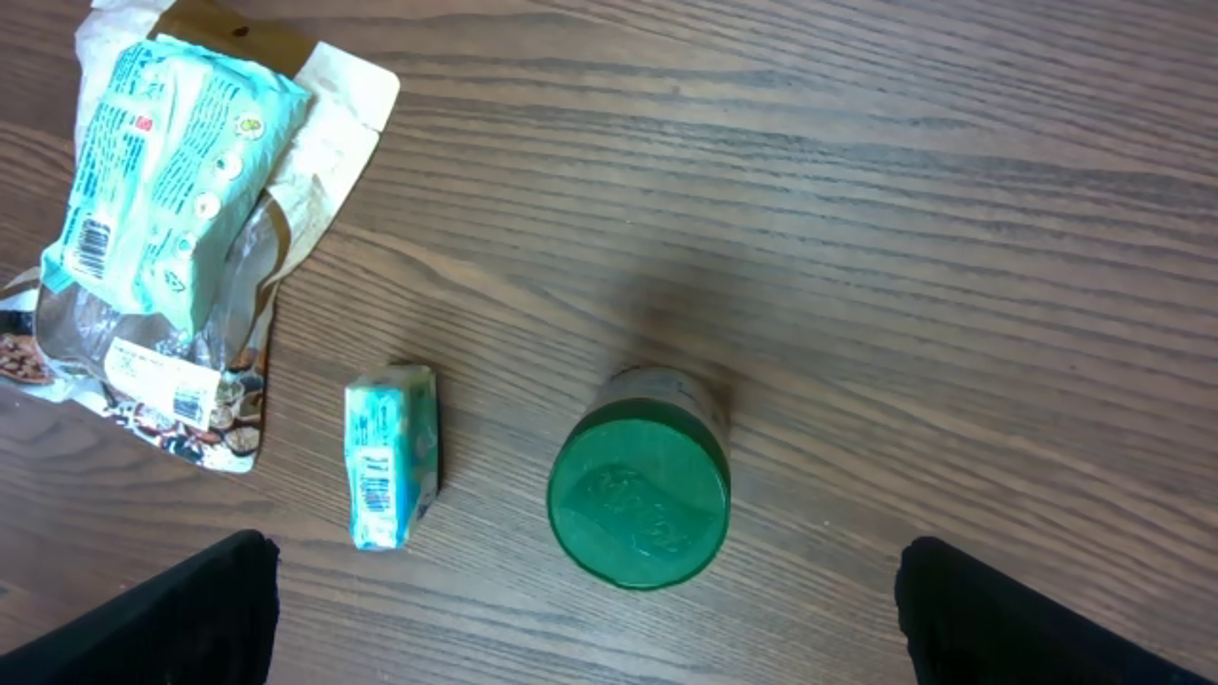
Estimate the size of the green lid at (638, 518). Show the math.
Actual size ≈ 6.8 cm
Opposite edges: (638, 400), (638, 588)
Size in pixels = 588 - 400 = 188 px
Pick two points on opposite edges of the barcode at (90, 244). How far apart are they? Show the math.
Actual size ≈ 2.3 cm
Opposite edges: (86, 273), (95, 220)
Size in pixels = sqrt((95 - 86)^2 + (273 - 220)^2) = 54 px
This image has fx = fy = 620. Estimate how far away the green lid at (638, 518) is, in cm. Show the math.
Depth = focal length * actual size / size in pixels = 620 * 6.8 / 188 = 22.4 cm
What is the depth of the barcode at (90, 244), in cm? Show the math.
Depth = focal length * actual size / size in pixels = 620 * 2.3 / 54 = 26.4 cm
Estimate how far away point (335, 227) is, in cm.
30.8
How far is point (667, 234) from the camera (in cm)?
28.1
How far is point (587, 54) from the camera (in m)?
0.274
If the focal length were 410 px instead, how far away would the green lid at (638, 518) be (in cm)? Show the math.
Depth = focal length * actual size / size in pixels = 410 * 6.8 / 188 = 14.8 cm
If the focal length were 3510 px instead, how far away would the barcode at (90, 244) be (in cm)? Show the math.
Depth = focal length * actual size / size in pixels = 3510 * 2.3 / 54 = 149.5 cm
